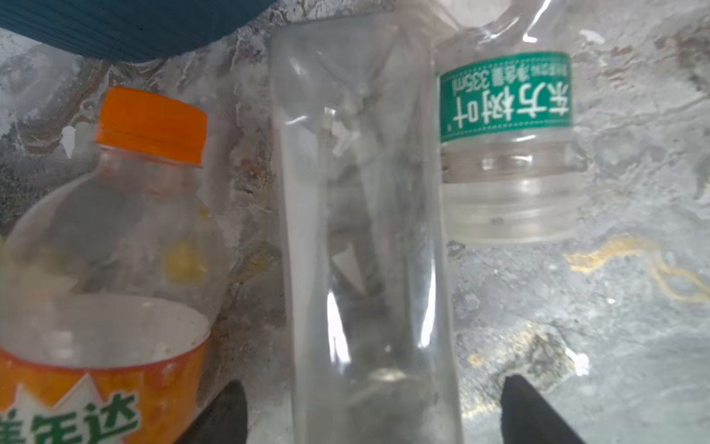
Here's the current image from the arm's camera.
Estimate how far the point at <183, 177> lies from the point at <681, 238> in the physical scene. (in centimetres) Round it. Digits only. Answer: 18
What is the direct line distance between the point at <671, 172> and the point at <667, 437>? (in centimetres) Round it. Digits only. Answer: 9
If I'm looking through this camera, how far away is the point at <681, 238>? (in centimetres) Round it. Digits only. Answer: 13
